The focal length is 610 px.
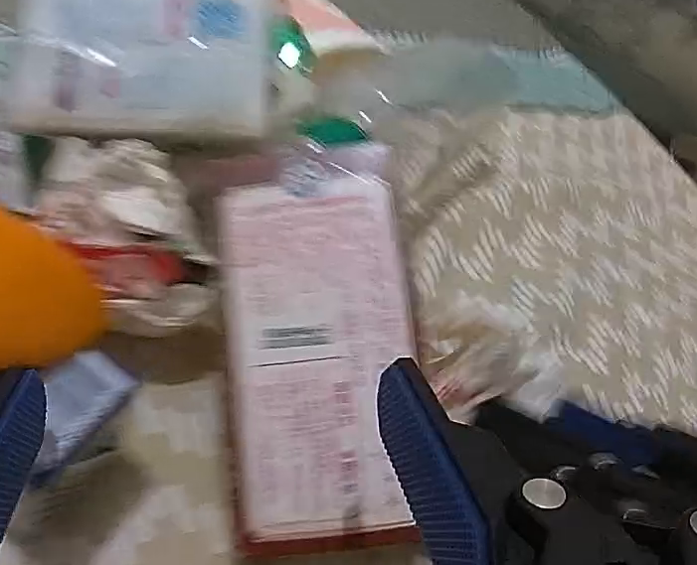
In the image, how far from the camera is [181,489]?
179 mm

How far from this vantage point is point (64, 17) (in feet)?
0.611

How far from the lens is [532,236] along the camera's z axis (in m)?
0.337

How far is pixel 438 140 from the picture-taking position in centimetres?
28.2

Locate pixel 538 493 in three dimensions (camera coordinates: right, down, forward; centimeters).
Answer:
(2.8, 3.0, 8.2)

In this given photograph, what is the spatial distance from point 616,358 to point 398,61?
7.56 inches

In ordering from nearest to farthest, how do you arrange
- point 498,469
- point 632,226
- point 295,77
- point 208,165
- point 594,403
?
point 498,469 → point 208,165 → point 295,77 → point 594,403 → point 632,226

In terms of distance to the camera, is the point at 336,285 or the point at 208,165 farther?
the point at 208,165

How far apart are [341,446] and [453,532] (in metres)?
0.088

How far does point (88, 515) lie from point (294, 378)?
7.4 cm

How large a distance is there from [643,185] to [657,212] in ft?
0.106

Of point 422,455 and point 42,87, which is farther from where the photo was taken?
point 42,87

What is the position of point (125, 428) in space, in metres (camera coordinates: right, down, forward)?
(-0.069, 0.048, 0.183)

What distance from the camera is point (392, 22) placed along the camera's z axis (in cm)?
47.5

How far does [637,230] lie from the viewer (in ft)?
1.323

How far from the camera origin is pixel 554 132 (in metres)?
0.448

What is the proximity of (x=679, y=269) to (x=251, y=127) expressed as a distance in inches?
13.39

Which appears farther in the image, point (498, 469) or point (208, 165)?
point (208, 165)

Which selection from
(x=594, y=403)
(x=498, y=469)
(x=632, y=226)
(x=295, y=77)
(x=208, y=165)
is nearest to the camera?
(x=498, y=469)

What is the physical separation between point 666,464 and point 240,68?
7.43 inches

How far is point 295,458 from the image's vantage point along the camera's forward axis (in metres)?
0.168

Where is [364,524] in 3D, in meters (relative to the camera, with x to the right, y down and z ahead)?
(0.007, 0.068, 0.164)

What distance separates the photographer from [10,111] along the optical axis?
18.3cm
